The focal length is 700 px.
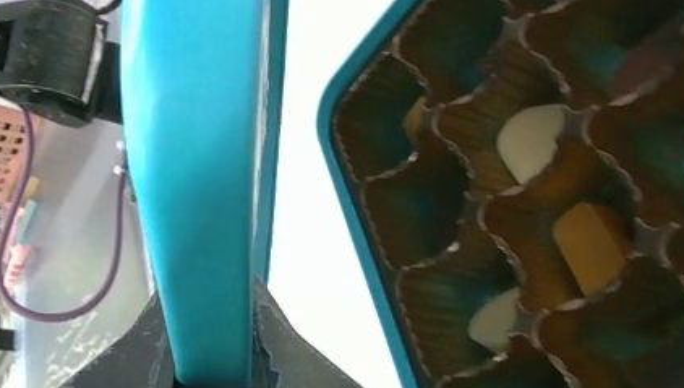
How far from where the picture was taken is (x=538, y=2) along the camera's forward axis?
10.27 inches

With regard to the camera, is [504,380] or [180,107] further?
[504,380]

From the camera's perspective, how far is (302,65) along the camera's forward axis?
0.43 meters

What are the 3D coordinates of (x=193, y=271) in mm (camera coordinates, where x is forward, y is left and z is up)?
(71, 16, -8)

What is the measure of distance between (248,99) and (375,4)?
342mm

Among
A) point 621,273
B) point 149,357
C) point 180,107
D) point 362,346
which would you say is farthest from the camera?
point 362,346

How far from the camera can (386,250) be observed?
0.27 meters

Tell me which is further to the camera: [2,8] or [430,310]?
[2,8]

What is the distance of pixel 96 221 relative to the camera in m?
0.67

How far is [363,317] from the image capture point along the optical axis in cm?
34.5

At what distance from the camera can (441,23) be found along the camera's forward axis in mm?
280

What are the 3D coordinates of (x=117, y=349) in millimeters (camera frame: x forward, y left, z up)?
(96, 32, -22)

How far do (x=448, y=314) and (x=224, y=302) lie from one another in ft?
0.63

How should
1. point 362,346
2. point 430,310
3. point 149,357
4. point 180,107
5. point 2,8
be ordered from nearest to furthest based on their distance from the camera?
point 180,107 → point 149,357 → point 430,310 → point 362,346 → point 2,8

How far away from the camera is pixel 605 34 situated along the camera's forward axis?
0.24 meters

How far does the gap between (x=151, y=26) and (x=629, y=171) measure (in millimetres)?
188

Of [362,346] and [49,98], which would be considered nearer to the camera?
[362,346]

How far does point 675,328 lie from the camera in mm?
217

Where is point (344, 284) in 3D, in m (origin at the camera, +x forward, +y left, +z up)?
(0.361, 0.000, -0.046)

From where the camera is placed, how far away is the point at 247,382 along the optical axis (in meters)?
0.09

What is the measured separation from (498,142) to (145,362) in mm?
198

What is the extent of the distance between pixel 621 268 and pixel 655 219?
0.053 feet

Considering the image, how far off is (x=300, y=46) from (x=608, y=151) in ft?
0.83
